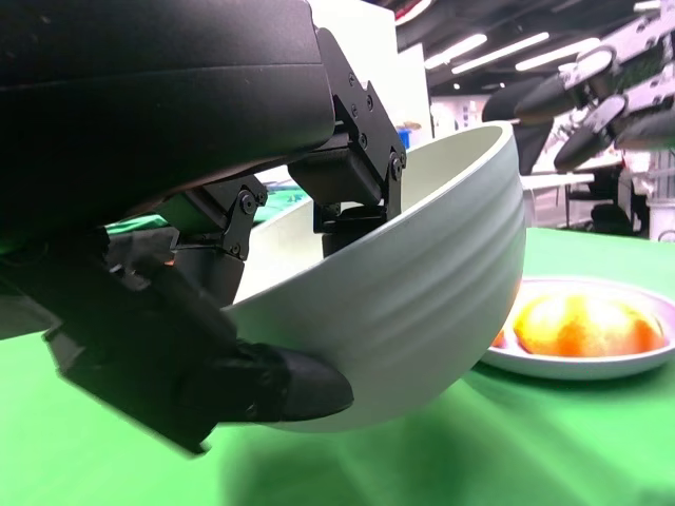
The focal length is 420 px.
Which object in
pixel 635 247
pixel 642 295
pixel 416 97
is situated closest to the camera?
pixel 642 295

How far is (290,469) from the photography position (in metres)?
0.24

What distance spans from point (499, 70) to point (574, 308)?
5.45 meters

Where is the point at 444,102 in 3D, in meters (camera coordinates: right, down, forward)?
(1.262, -1.919, 5.245)

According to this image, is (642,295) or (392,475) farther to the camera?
(642,295)

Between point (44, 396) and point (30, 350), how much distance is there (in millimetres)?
143

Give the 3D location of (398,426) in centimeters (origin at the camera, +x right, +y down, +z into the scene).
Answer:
(3.5, 11.5, 27.4)

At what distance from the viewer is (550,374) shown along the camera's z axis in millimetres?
299

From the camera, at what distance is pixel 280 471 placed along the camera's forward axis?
244 mm

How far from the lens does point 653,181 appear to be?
2513mm

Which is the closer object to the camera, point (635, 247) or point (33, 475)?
point (33, 475)

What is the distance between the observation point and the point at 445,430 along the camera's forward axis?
0.866 feet

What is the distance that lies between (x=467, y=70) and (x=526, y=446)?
5.60 meters

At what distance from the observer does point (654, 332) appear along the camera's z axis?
325mm

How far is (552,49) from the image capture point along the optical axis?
186.31 inches

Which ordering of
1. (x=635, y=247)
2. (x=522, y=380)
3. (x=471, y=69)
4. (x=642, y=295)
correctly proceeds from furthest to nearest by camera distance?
(x=471, y=69) → (x=635, y=247) → (x=642, y=295) → (x=522, y=380)

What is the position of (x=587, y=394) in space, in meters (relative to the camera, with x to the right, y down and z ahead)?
(0.167, 0.097, 0.282)

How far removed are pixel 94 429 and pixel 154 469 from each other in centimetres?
8.4

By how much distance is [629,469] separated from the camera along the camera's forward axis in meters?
0.22

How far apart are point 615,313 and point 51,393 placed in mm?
491

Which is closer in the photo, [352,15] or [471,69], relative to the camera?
[352,15]

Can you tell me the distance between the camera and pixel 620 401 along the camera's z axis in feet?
0.89

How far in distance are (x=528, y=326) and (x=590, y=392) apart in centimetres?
7.8
